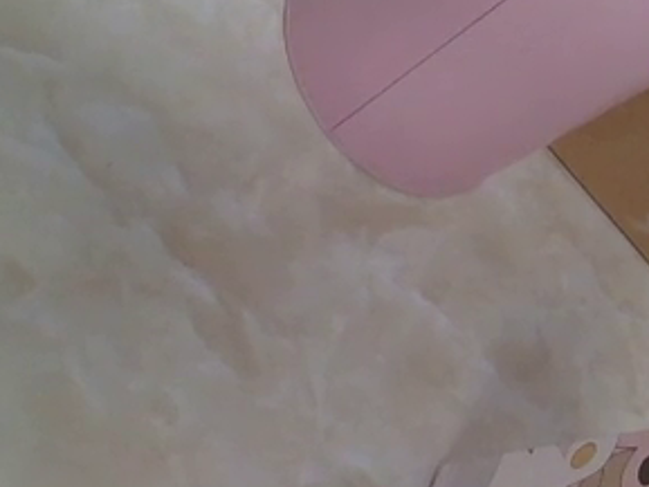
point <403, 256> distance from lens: 0.314 metres
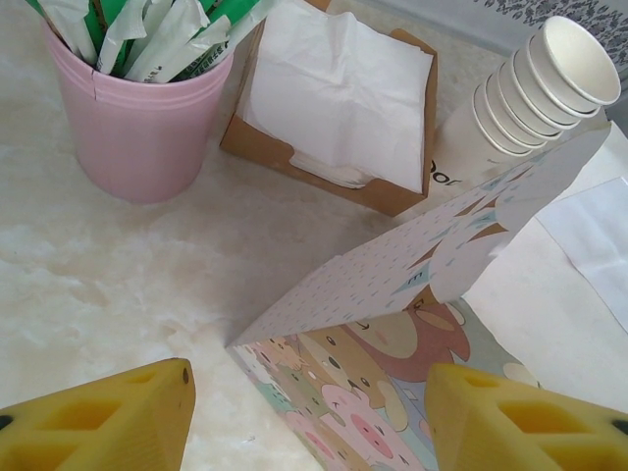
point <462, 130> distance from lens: 0.391 metres
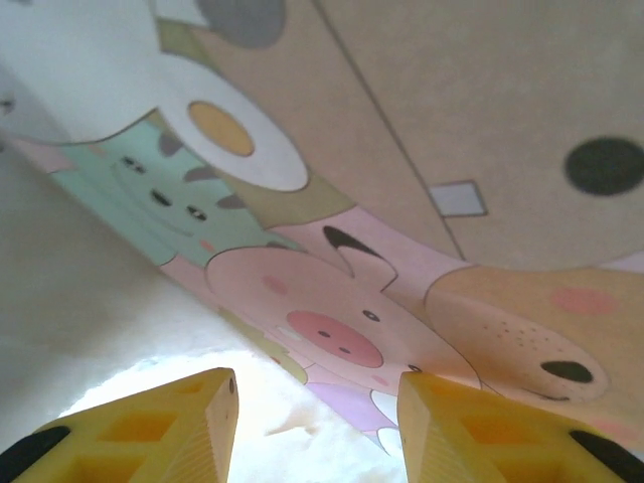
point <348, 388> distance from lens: 0.123 metres
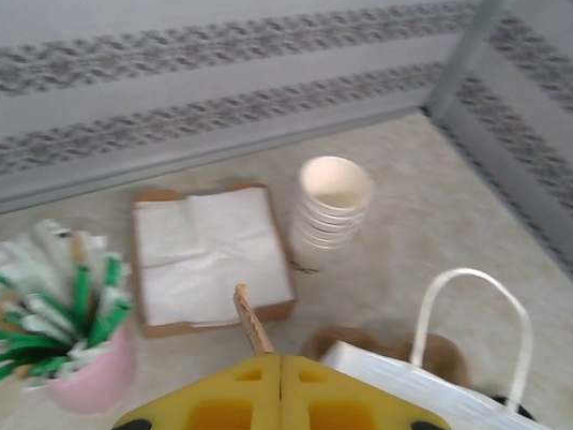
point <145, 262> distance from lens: 0.575 metres
